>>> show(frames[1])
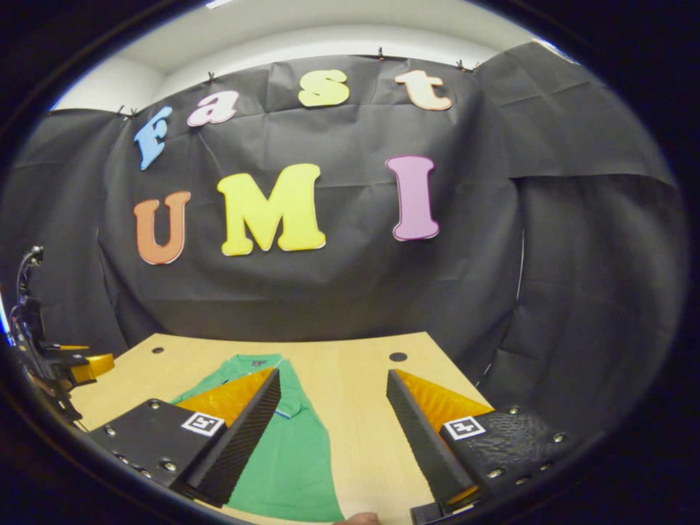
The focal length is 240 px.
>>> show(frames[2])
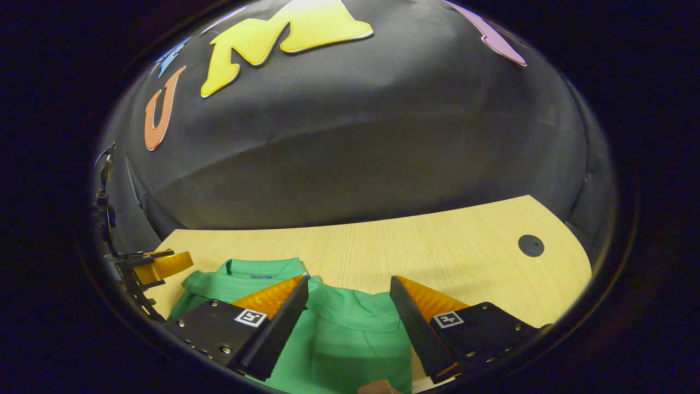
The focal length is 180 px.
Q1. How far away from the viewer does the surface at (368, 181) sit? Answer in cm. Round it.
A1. 26 cm

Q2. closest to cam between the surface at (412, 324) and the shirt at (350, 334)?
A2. the surface at (412, 324)

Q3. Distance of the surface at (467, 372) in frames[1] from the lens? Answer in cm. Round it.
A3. 80 cm

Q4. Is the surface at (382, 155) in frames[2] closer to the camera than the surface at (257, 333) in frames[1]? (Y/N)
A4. Y

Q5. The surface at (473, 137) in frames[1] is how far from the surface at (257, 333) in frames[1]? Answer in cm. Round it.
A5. 115 cm

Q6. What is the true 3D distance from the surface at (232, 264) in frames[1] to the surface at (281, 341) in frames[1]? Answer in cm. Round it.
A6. 34 cm

